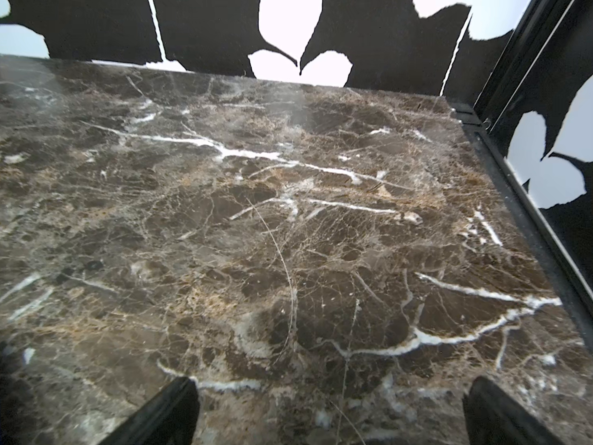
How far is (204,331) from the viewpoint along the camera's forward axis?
0.587 feet

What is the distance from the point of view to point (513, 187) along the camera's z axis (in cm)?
28.2

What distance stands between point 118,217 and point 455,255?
27.5 centimetres

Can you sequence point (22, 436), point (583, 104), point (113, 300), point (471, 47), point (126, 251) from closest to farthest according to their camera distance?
point (22, 436)
point (113, 300)
point (126, 251)
point (583, 104)
point (471, 47)

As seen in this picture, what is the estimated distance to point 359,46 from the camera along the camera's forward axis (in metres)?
0.352

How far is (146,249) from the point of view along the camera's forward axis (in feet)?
0.702

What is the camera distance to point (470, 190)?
267 millimetres

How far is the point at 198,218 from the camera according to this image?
233mm

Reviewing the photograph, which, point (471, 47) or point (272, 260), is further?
point (471, 47)

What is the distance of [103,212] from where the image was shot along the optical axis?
0.233 metres

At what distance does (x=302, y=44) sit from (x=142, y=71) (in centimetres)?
20.2

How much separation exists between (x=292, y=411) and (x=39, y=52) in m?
0.478

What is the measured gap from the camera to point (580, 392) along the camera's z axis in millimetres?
157

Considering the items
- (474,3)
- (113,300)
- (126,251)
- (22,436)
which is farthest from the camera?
(474,3)

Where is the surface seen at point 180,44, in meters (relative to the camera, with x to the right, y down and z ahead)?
(-0.141, -0.206, 0.364)

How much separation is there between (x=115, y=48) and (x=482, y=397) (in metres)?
0.473

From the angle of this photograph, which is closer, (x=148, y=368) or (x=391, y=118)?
(x=148, y=368)

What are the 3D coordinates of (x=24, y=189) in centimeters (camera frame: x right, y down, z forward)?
(-21.3, -2.4, 24.4)

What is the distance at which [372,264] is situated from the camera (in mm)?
211

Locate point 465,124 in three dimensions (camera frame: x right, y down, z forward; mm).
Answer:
(230, -124, 349)

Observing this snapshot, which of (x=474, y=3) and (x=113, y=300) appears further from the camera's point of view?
(x=474, y=3)

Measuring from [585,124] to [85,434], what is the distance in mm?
477

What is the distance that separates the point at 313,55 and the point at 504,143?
0.290 m
